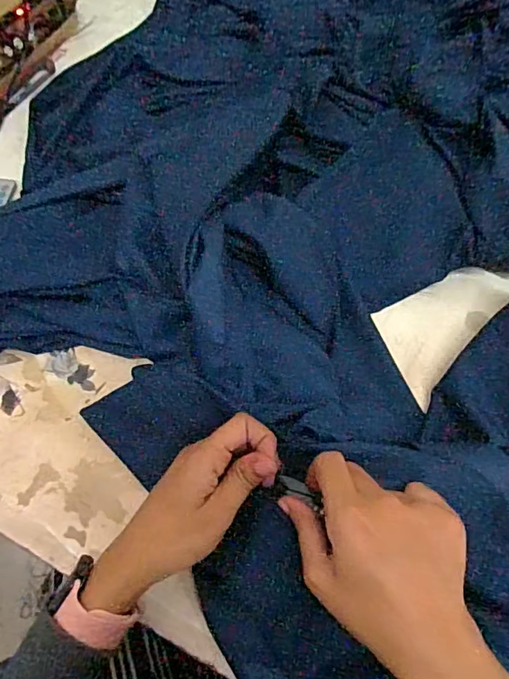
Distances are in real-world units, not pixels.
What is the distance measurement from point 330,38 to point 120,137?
24.4 cm

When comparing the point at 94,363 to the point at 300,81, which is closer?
the point at 94,363

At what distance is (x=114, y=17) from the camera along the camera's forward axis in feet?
2.223

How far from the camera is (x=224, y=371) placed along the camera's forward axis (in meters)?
0.402

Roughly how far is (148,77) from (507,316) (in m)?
0.446

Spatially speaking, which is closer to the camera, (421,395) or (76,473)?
(76,473)

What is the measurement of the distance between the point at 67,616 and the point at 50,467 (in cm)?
13.0

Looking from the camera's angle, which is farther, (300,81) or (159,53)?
(159,53)

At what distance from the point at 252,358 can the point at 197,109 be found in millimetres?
282

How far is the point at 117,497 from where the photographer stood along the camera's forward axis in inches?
15.09

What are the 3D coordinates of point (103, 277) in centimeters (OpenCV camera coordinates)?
(-13.1, -5.3, 43.8)

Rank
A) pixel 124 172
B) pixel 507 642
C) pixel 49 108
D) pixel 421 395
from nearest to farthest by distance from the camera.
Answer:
pixel 507 642 → pixel 421 395 → pixel 124 172 → pixel 49 108

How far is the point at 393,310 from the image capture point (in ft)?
1.586

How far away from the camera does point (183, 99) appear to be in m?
0.547

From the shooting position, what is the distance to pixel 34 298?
438 mm

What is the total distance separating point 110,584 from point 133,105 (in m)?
0.472

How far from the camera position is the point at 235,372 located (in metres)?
0.401

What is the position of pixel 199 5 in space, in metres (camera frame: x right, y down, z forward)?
(-0.068, -0.396, 0.644)

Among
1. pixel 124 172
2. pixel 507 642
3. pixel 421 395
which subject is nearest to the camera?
pixel 507 642

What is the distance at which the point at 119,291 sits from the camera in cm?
43.5

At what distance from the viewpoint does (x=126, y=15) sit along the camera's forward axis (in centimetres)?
68.5

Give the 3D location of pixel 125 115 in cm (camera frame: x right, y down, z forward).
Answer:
(-13.5, -23.1, 54.2)

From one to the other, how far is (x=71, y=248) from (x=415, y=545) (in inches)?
14.06
